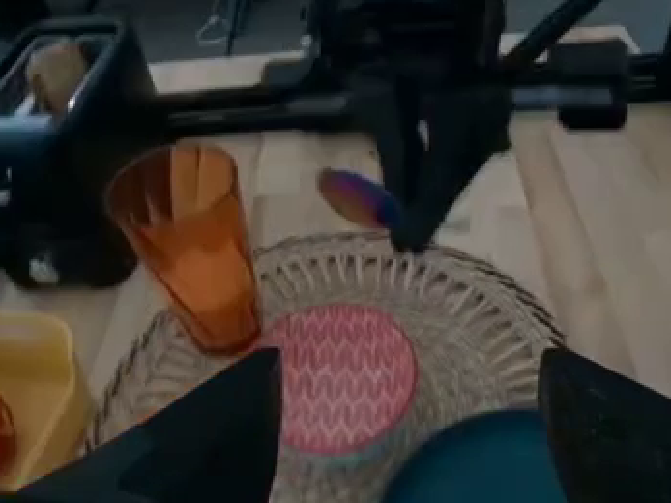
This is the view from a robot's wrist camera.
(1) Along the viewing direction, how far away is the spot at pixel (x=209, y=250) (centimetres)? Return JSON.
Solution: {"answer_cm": 44.0}
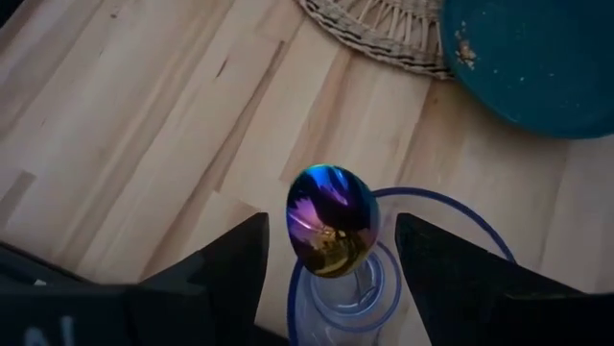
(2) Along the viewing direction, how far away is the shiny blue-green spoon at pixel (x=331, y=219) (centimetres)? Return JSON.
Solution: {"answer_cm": 10.8}
